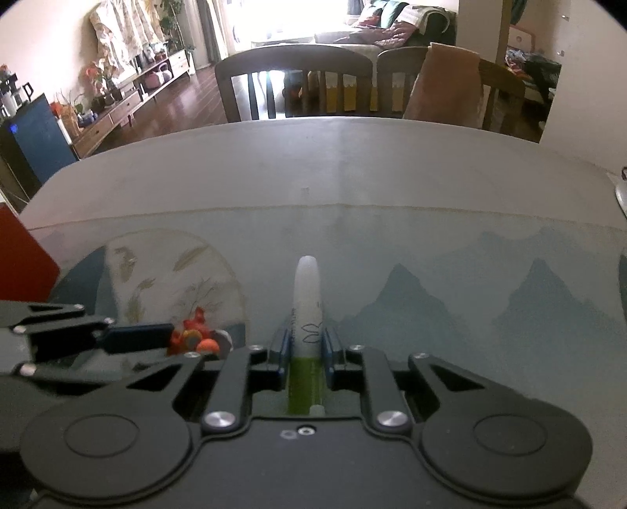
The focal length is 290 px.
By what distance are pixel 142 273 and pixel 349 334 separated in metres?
0.182

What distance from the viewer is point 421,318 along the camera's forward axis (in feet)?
0.599

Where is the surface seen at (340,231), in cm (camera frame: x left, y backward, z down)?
(-2.7, -23.4, -3.1)

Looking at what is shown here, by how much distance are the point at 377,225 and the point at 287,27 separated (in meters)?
4.043

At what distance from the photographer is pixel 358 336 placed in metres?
0.181

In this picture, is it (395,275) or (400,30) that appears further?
(400,30)

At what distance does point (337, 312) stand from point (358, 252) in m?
0.053

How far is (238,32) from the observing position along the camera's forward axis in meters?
3.284

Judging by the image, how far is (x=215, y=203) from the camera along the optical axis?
0.271m

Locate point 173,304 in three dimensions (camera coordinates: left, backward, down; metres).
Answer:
(0.102, -0.207, 0.027)

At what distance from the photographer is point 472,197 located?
0.809 ft

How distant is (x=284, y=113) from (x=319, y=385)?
7.686 ft

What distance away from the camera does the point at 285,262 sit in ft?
0.723

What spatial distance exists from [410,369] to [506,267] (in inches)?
6.90

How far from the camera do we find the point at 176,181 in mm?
304

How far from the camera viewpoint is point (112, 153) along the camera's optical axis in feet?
1.291

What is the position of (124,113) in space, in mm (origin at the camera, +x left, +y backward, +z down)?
(1815, -2192, -1553)

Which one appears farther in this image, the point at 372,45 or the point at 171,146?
the point at 372,45

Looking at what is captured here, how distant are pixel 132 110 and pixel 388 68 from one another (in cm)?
286.3

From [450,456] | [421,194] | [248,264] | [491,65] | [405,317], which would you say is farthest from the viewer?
[491,65]

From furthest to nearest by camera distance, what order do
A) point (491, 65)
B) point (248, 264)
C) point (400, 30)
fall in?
point (400, 30), point (491, 65), point (248, 264)

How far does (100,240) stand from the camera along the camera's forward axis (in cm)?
26.3

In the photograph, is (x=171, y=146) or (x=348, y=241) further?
(x=171, y=146)
